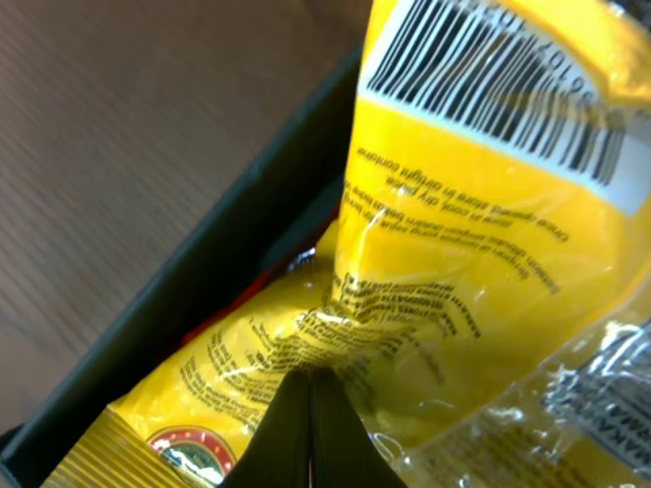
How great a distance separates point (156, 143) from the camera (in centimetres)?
17.0

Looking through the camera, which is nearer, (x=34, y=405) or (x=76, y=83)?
(x=76, y=83)

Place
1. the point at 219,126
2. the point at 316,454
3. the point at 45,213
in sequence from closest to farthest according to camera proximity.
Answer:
the point at 316,454
the point at 219,126
the point at 45,213

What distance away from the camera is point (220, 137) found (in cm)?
16.5

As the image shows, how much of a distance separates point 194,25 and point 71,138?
0.232 feet

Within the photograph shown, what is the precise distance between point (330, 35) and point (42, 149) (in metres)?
0.130

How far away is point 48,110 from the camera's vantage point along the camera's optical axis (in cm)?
17.9

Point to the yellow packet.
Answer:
(471, 273)

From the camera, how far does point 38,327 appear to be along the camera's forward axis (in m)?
0.191

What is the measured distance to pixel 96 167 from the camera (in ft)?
0.580

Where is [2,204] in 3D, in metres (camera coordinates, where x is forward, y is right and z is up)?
(0.189, -0.145, 0.018)

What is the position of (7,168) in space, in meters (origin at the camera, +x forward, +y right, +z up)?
(0.186, -0.141, 0.033)

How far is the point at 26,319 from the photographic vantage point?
192mm

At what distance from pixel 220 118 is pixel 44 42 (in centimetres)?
8.7

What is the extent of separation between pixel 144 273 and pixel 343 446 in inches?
5.39

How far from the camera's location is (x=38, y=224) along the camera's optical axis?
0.185 meters

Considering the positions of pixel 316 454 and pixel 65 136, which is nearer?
pixel 316 454

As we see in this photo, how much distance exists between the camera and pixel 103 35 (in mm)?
171
